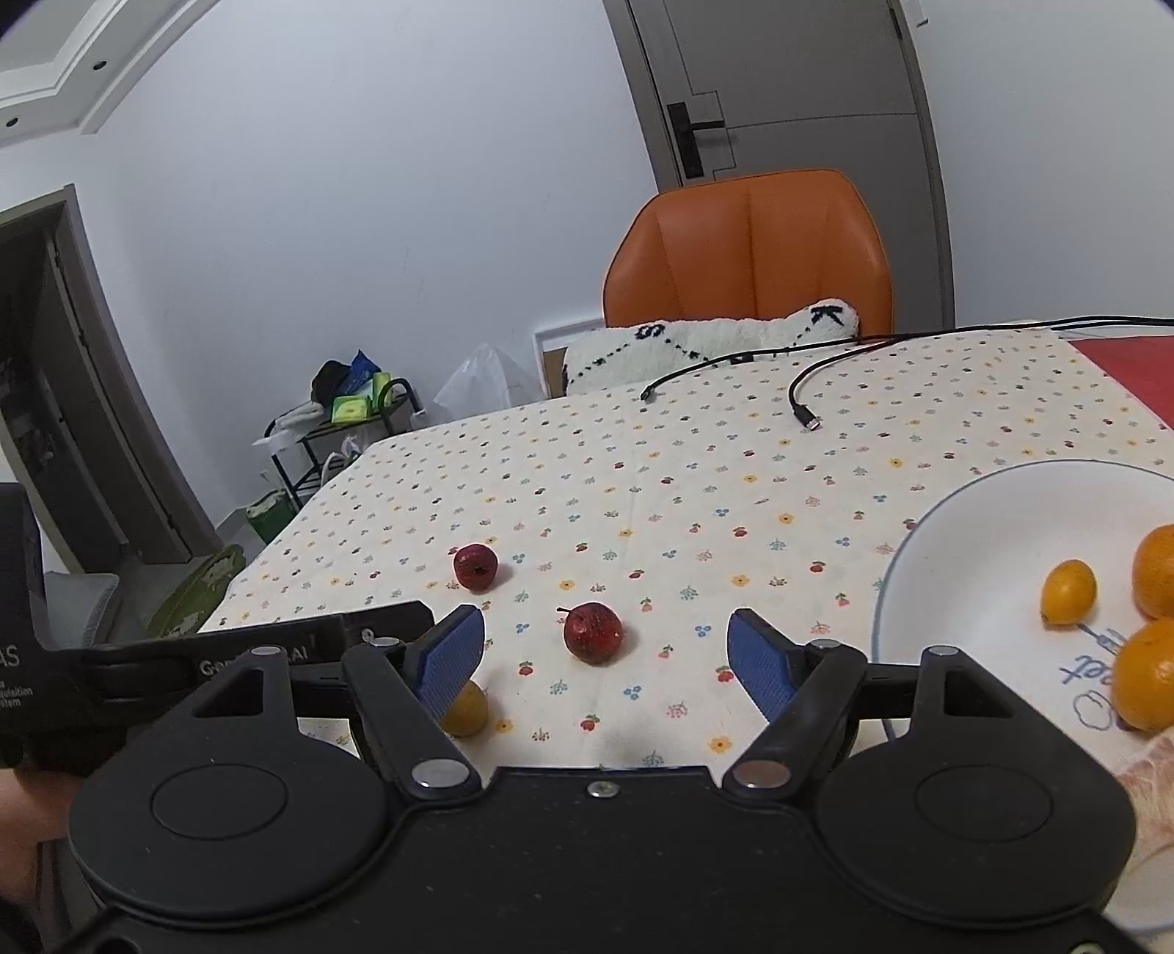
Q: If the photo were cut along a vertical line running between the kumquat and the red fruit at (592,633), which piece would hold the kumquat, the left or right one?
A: right
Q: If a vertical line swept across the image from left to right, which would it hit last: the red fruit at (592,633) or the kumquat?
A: the kumquat
